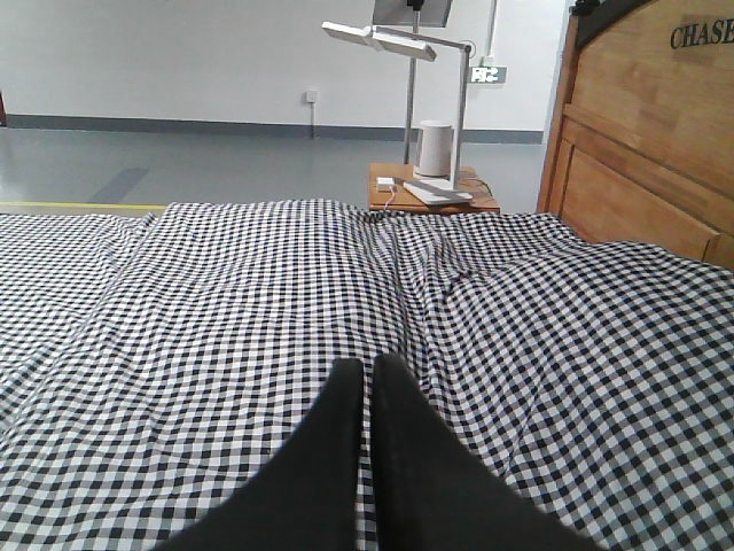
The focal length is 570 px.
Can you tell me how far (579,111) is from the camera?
1394 mm

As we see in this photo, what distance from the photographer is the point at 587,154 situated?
1.361 metres

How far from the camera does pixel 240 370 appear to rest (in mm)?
759

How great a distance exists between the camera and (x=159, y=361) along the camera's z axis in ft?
2.607

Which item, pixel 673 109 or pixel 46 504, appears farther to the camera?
pixel 673 109

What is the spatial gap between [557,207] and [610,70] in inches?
15.59

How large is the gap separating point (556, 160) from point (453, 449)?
1.562m

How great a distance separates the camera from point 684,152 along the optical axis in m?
0.991

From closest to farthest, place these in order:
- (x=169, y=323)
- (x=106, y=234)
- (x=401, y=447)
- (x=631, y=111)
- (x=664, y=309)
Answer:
1. (x=401, y=447)
2. (x=664, y=309)
3. (x=169, y=323)
4. (x=631, y=111)
5. (x=106, y=234)

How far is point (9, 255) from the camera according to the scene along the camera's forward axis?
125.4 centimetres

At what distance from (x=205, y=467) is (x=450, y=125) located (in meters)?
1.545

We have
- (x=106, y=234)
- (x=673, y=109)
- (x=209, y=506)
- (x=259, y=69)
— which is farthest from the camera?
(x=259, y=69)

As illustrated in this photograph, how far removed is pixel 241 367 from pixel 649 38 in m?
0.960

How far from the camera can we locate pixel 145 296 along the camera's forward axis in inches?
38.07

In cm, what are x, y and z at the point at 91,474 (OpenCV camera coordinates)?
(-29.1, 22.5, 58.9)

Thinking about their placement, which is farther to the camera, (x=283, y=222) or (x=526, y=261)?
(x=283, y=222)

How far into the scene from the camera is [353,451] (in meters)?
0.082

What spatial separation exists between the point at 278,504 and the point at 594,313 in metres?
0.779

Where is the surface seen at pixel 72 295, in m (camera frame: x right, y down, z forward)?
(-0.578, 0.077, 1.096)

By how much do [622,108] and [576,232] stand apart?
338 millimetres

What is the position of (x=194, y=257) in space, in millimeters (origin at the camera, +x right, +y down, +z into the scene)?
(-363, 4, 1149)

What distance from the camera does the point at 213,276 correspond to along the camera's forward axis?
1.067 metres
